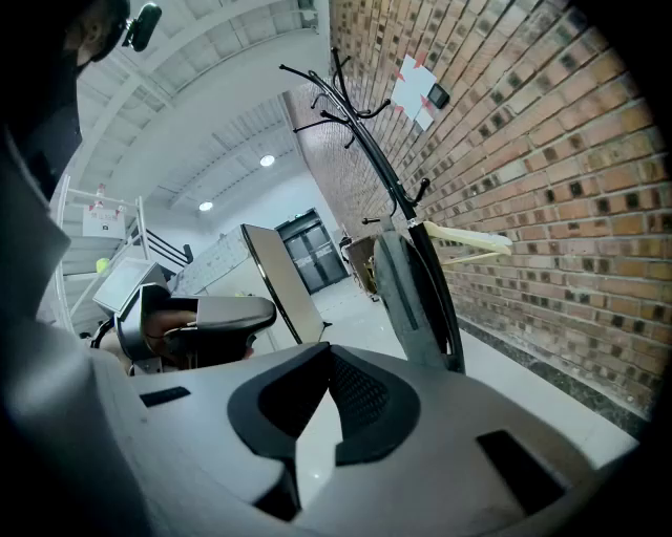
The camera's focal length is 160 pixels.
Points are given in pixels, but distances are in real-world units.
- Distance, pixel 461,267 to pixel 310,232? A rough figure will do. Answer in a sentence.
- Measured point to point, pixel 461,267 and pixel 310,232 are 5.0 metres apart.
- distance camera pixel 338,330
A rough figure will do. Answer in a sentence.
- From the look of it, pixel 338,330 is 2.1 metres from the camera.
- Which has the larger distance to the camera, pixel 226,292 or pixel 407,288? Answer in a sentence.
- When pixel 226,292 and pixel 407,288 are compared by camera distance, the farther is pixel 226,292.
